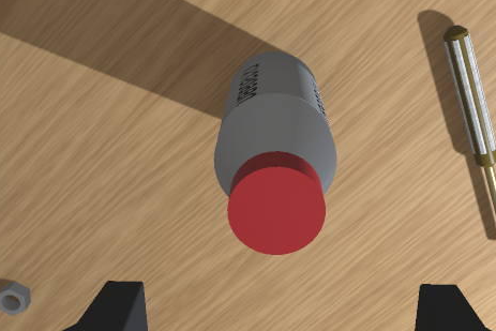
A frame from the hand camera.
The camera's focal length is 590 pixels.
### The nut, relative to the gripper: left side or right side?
left

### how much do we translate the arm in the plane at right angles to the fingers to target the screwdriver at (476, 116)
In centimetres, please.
right: 9.7, then up: 0.1

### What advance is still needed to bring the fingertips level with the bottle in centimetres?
5.1

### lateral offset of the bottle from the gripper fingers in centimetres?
left: 0.2

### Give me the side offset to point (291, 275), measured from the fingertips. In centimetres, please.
right: 0.5

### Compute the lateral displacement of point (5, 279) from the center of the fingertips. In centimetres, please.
left: 16.1

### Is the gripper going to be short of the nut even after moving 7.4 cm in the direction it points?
Yes

